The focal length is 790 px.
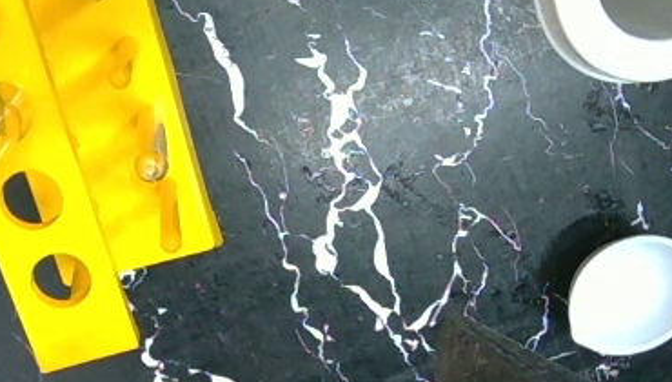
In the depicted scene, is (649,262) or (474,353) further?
(649,262)

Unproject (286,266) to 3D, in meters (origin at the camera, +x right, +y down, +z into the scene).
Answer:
(-0.026, 0.037, 0.387)

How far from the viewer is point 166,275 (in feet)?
1.231

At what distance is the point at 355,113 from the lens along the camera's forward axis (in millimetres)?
370

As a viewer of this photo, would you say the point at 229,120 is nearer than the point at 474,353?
No

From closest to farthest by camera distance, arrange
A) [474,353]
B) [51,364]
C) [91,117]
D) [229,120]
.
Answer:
[474,353]
[51,364]
[91,117]
[229,120]

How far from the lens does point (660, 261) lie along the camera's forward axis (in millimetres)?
406

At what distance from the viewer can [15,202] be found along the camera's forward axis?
11.20 inches

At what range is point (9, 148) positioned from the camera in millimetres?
249

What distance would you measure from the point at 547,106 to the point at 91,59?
21.2cm

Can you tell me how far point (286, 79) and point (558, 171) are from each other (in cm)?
14.3

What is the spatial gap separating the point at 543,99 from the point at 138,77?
0.189 meters

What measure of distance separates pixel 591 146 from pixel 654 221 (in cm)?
5.6

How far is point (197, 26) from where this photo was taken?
1.124 ft

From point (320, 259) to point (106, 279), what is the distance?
13.8cm

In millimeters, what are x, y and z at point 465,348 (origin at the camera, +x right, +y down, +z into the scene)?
(21, 27, 136)

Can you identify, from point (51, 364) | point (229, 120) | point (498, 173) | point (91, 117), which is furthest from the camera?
point (498, 173)

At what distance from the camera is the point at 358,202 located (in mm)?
385

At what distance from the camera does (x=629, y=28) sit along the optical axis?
231mm

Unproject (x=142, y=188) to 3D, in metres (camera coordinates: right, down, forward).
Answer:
(-0.087, -0.001, 0.344)

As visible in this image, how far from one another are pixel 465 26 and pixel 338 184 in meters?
0.091

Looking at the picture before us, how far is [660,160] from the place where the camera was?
0.412m

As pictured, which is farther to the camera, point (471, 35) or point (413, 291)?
point (413, 291)
